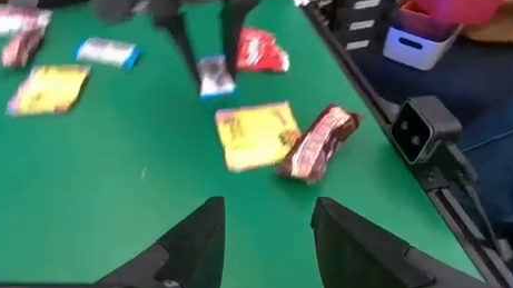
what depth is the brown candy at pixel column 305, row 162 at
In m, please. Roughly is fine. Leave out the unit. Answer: 0.30
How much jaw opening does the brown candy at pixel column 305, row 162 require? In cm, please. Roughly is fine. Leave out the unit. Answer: 3
